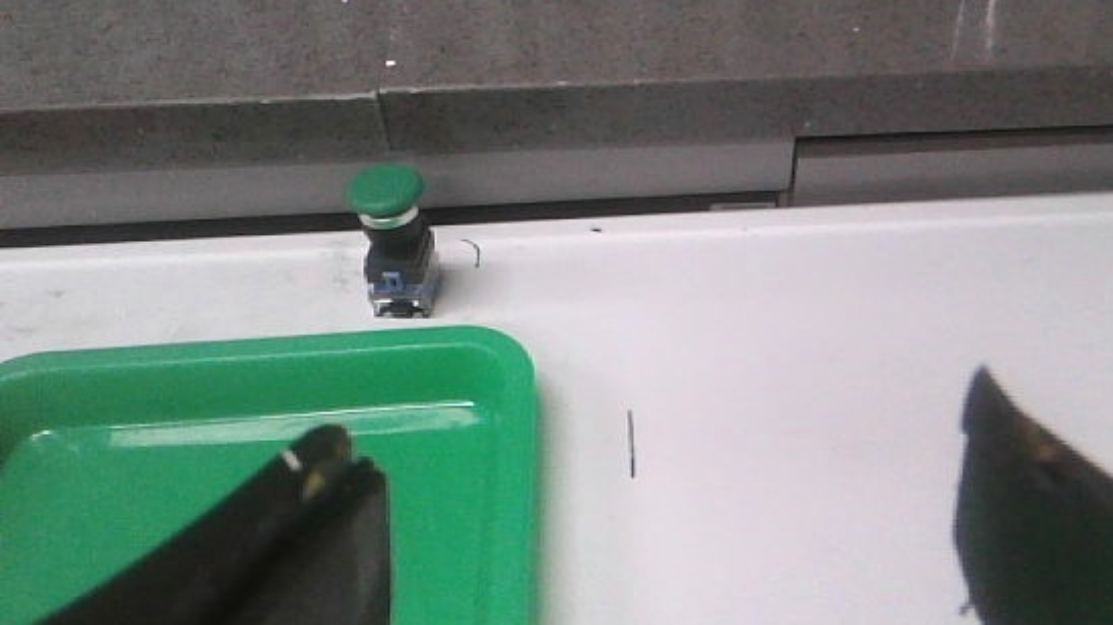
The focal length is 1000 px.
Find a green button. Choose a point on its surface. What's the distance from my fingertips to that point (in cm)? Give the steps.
Where the fingertips would meet: pixel (669, 490), depth ≈ 11.7 cm
Green button: pixel (386, 189), depth ≈ 49.2 cm
Ahead = object depth - fingertip depth = 49.2 - 11.7 = 37.5 cm
Right of the fingertips ≈ -12.9 cm
Down from the fingertips ≈ -4.5 cm
Straight-line distance = sqrt(ahead^2 + right^2 + down^2) = sqrt(37.5^2 + (-12.9)^2 + (-4.5)^2) = 39.9 cm
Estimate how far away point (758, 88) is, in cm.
53.4
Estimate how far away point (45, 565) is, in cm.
41.2
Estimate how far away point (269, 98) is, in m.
0.52
